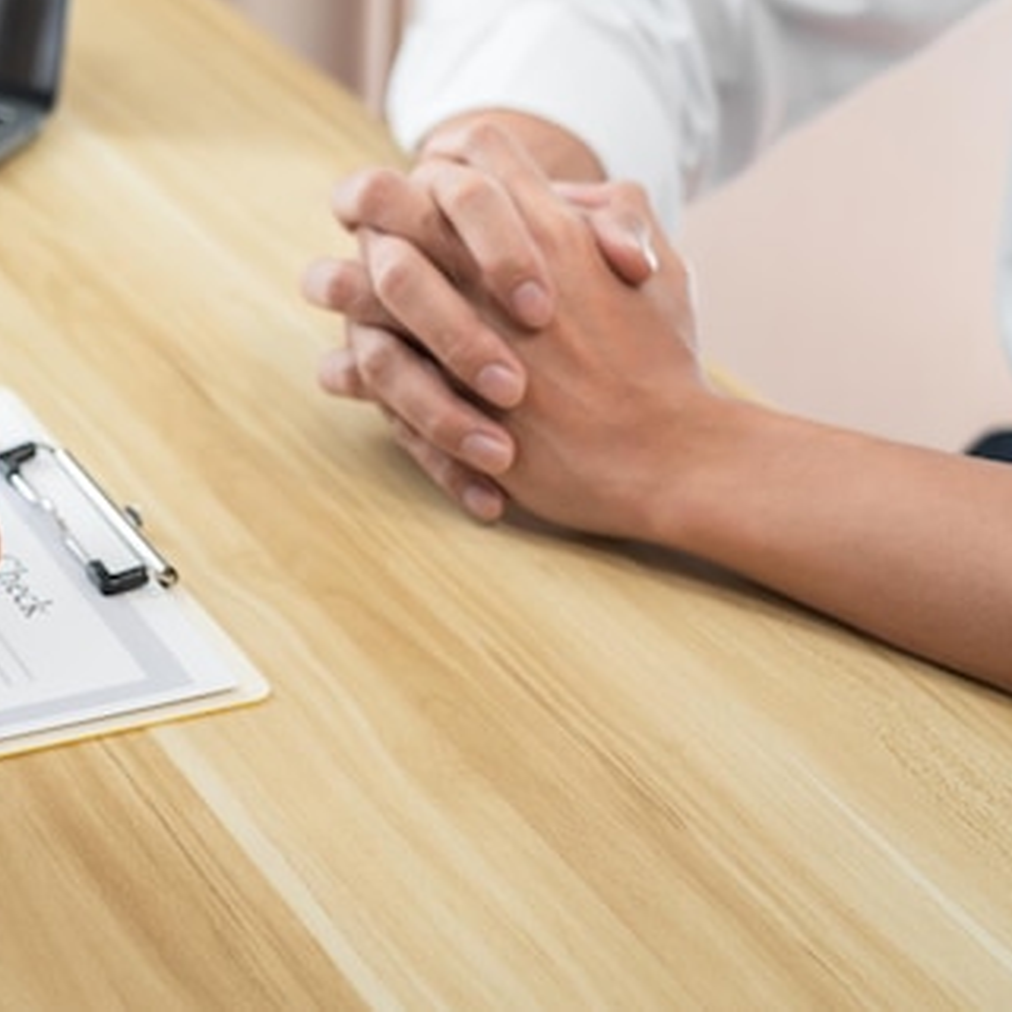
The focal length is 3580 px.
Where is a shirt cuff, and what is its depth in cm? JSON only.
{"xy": [542, 86], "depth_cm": 128.3}
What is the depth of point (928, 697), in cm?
101.6
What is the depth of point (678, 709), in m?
0.998
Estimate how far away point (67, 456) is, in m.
1.101
